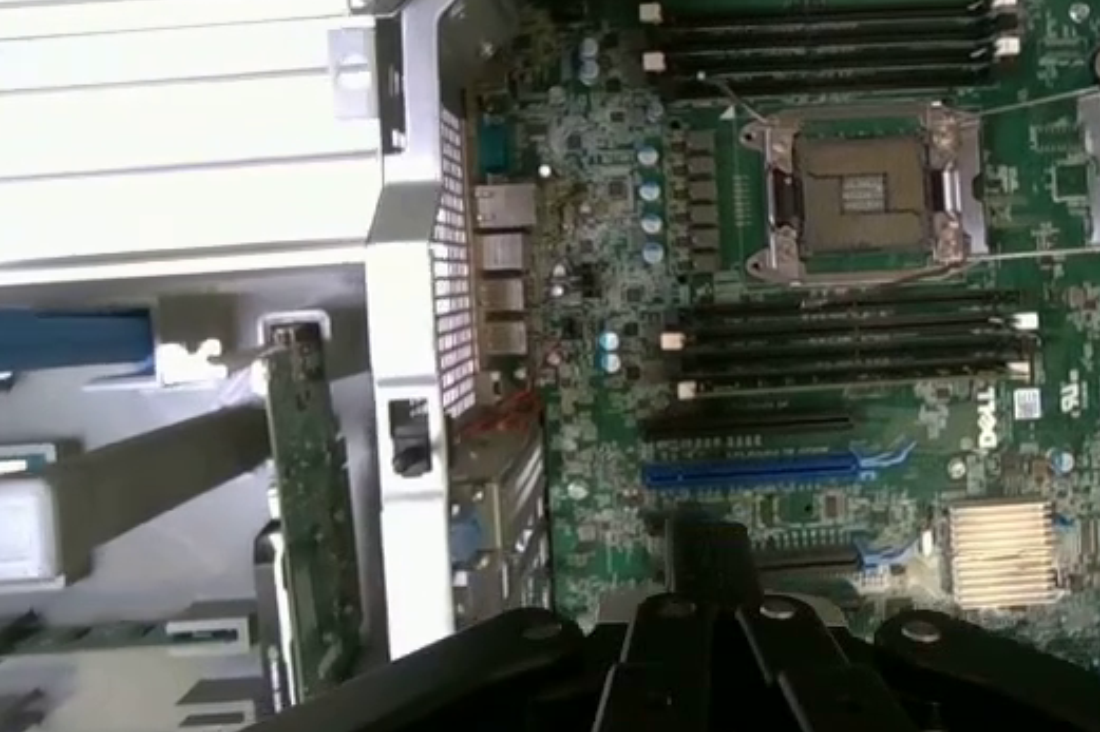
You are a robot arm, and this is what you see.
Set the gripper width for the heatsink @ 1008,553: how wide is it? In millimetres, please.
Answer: around 45 mm
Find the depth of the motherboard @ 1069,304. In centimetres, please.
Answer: around 35.6 cm
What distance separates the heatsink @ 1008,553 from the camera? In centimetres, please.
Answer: around 35.2 cm
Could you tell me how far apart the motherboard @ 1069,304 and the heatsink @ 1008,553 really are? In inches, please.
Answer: around 4.3 in
